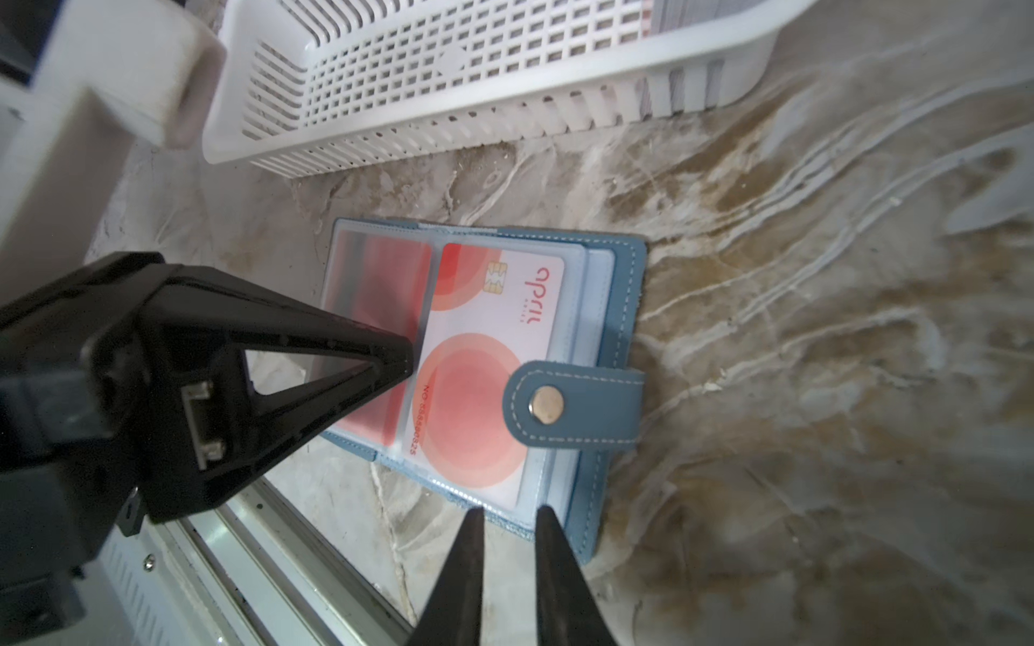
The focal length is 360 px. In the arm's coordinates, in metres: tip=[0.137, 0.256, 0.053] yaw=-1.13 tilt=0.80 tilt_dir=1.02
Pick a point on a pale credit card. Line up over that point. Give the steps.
Pale credit card: pixel (475, 402)
Going straight down, the gripper lands at: (551, 496)
Gap right in the image ≈ -0.029 m
Gap up in the image ≈ 0.028 m
Image right, in the arm's axes = (cos(yaw), sin(yaw)) = (cos(-1.13), sin(-1.13)) = (0.427, -0.904)
Image up, in the arm's axes = (-sin(yaw), cos(yaw)) = (0.904, 0.427)
Move = gap right × image right + gap up × image up = -0.029 × (0.427, -0.904) + 0.028 × (0.904, 0.427) = (0.013, 0.038) m
New position = tip + move = (0.137, 0.256) + (0.013, 0.038) = (0.150, 0.294) m
Distance to move = √(0.013² + 0.038²) = 0.040 m
Already lined up (within 0.02 m)? 0.040 ≥ 0.02, so no
